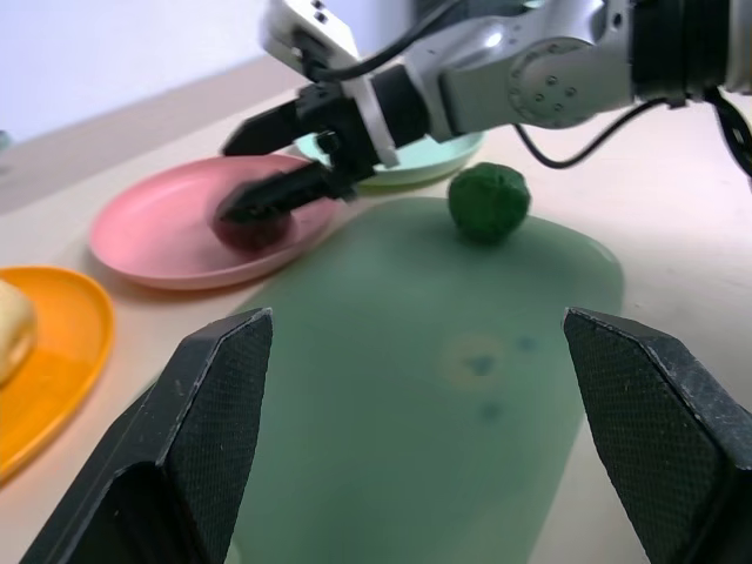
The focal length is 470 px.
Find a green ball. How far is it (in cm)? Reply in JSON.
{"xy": [489, 196], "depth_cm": 31.7}
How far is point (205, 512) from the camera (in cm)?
6.5
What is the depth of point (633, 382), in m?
0.075
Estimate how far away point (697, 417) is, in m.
0.061
